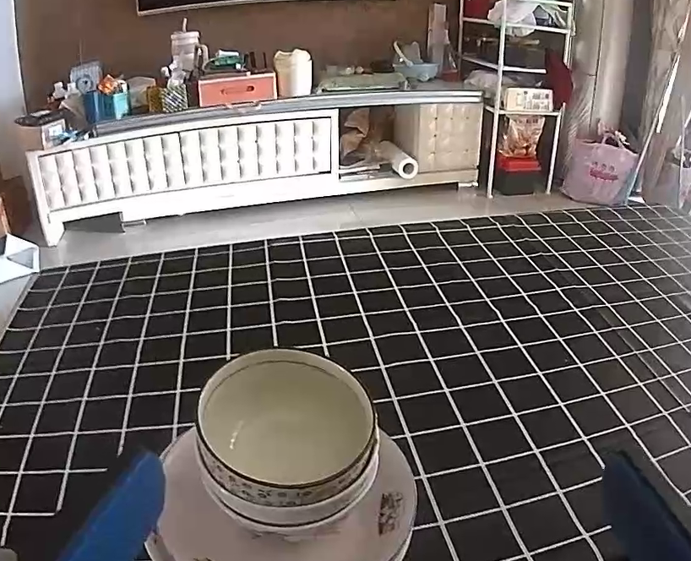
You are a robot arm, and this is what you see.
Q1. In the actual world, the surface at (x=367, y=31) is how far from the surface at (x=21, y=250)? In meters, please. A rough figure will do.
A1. 1.6

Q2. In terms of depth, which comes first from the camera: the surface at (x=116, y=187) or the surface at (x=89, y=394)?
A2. surface at (x=89, y=394)

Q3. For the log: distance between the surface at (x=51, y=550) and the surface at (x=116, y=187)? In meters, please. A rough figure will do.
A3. 1.9

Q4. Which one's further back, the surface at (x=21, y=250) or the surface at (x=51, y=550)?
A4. surface at (x=21, y=250)

